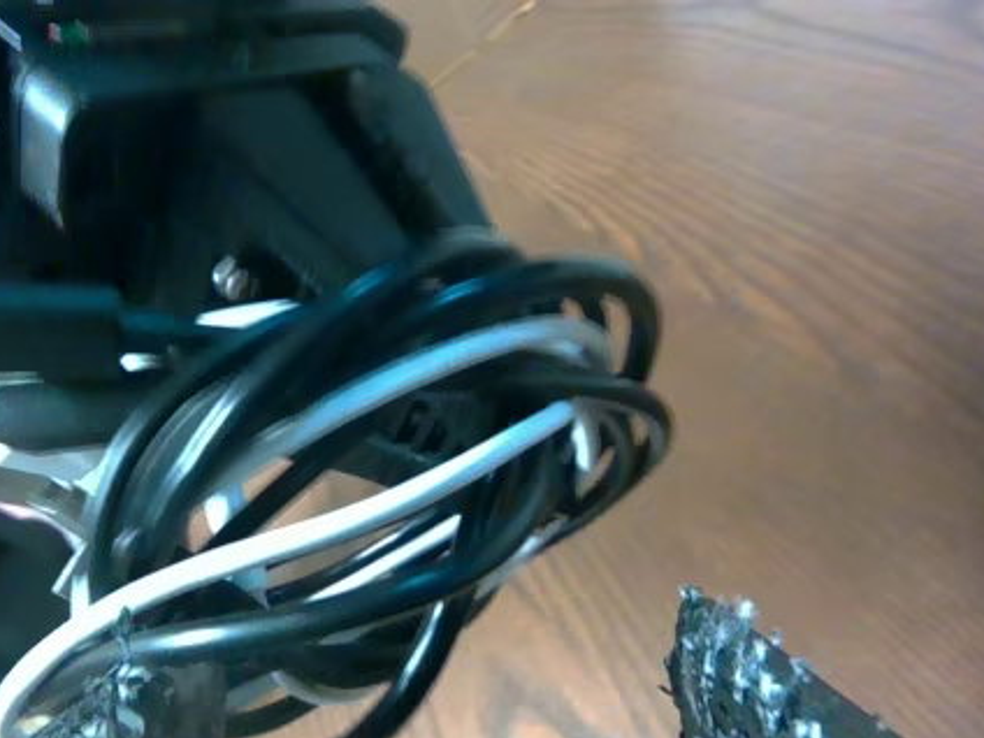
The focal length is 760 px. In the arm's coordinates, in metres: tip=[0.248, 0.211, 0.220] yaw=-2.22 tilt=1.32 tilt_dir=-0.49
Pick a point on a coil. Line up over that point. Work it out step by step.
Coil: at (391, 395)
Spot straight below the gripper: below the image
Gap right in the image ≈ 0.008 m
Gap up in the image ≈ 0.031 m
Image right, in the arm's axes = (cos(yaw), sin(yaw)) = (cos(-2.22), sin(-2.22)) = (-0.605, -0.797)
Image up, in the arm's axes = (-sin(yaw), cos(yaw)) = (0.797, -0.605)
Move = gap right × image right + gap up × image up = 0.008 × (-0.605, -0.797) + 0.031 × (0.797, -0.605) = (0.020, -0.025) m
New position = tip + move = (0.248, 0.211) + (0.020, -0.025) = (0.268, 0.186) m
Distance to move = √(0.020² + (-0.025)²) = 0.032 m
Already lined up (within 0.02 m)? 0.032 ≥ 0.02, so no
